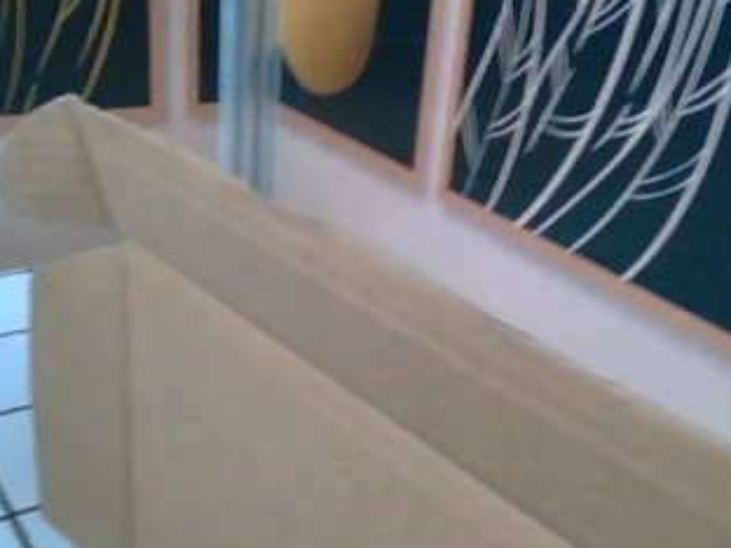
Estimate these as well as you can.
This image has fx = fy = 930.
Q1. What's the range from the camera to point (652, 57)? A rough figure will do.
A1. approx. 52 cm

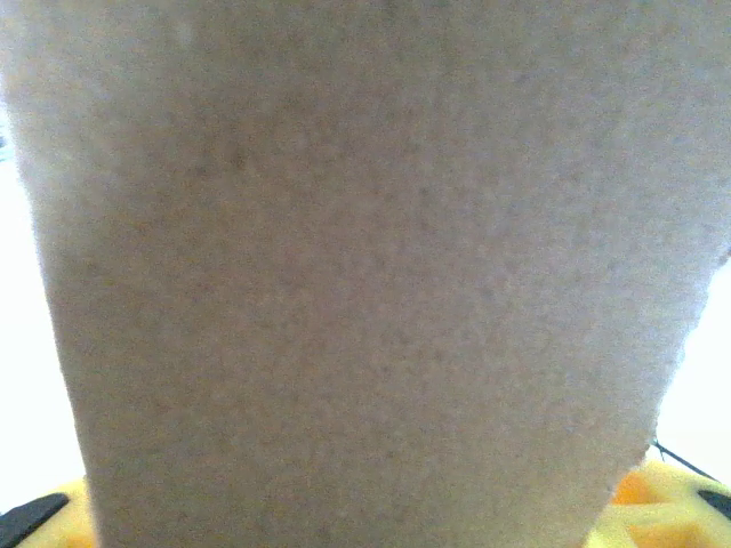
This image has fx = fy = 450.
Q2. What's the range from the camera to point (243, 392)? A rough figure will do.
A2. approx. 5 cm

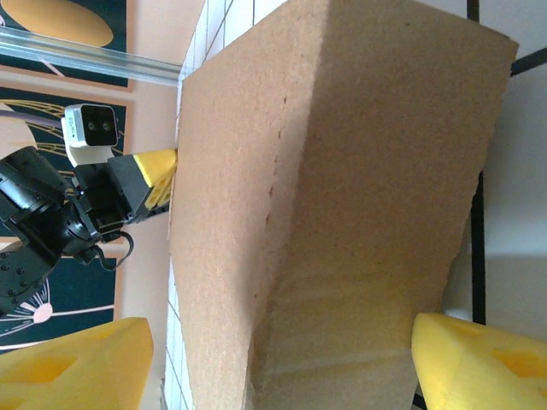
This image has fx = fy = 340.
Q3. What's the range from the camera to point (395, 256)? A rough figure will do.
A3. approx. 8 cm

